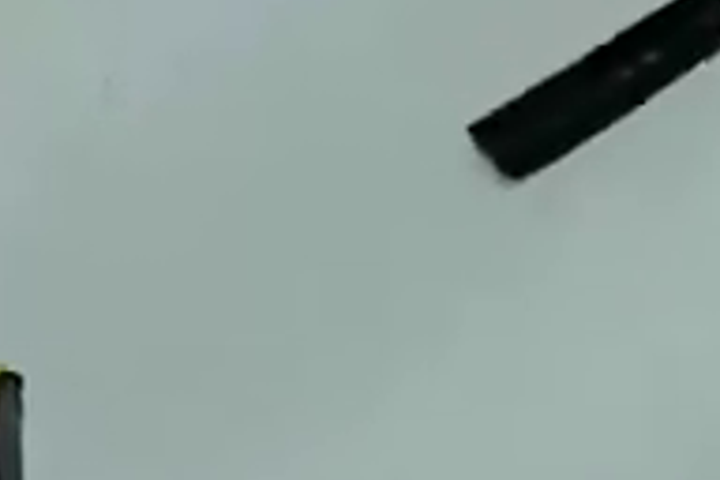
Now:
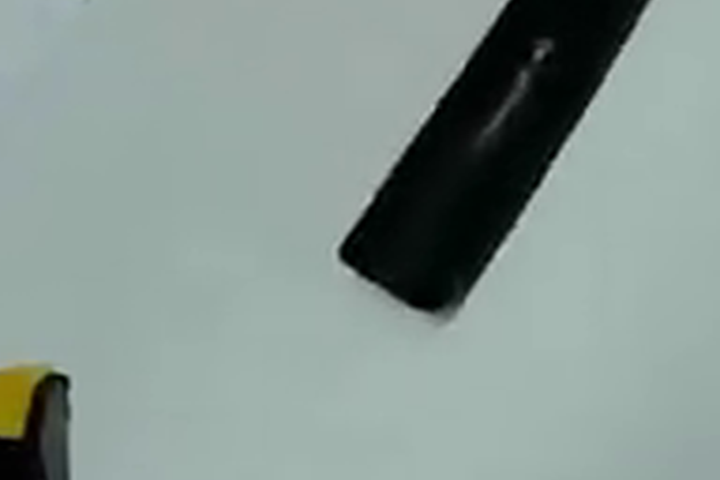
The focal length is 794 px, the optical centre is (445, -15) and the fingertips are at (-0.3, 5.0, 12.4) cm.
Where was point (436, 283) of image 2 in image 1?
[525, 160]
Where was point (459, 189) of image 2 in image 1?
[562, 114]
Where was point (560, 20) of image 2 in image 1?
[669, 44]
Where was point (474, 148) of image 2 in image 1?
[586, 97]
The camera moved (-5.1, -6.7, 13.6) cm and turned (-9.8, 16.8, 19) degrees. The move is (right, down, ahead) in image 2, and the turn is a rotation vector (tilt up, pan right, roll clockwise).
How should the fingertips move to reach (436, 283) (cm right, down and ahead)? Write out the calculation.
Same point in image 1: (525, 160)
Lens distortion: large, but it has little effect on this depth
With the camera's turn undone = (525, 160) rotated by (9.8, -16.8, -19) degrees = (325, 27)
Shift in y = 27 - 283 = -256 px
Pixels from centre = 27 - (-15) = 42 px
Depth = (focal length * move down - pixels from centre * move ahead) / shift = (794 * (-6.7) - 42 * 13.6) / (-256) = (-5319.8 - 571.2) / (-256) = -5891 / (-256) = 23.0 cm
Right of the camera ~ -0.3 cm
Down from the camera ~ 9.1 cm
From the fingertips = (right, down, depth) - fingertips = (-0.3, 9.1, 23.0) - (-0.3, 5.0, 12.4) = (0.0, 4.1, 10.6) cm
Between the fingers? no
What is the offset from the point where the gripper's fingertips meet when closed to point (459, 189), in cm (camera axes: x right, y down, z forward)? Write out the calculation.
Same point in image 1: (562, 114)
Lens distortion: small
With the camera's turn undone = (562, 114) rotated by (9.8, -16.8, -19) degrees = (344, -28)
Shift in y = -28 - 189 = -217 px
Pixels from centre = -28 - (-15) = -13 px
Depth = (focal length * move down - pixels from centre * move ahead) / shift = (794 * (-6.7) - (-13) * 13.6) / (-217) = (-5319.8 - (-176.8)) / (-217) = -5143 / (-217) = 23.7 cm
Right of the camera = (x - centre x) * depth / focal length = (459 - 445) * 23.7 / 794 = 0.4 cm
Down from the camera = (y - centre y) * depth / focal length = (189 - (-15)) * 23.7 / 794 = 6.1 cm
From the fingertips = (right, down, depth) - fingertips = (0.4, 6.1, 23.7) - (-0.3, 5.0, 12.4) = (0.7, 1.1, 11.3) cm
Between the fingers? no
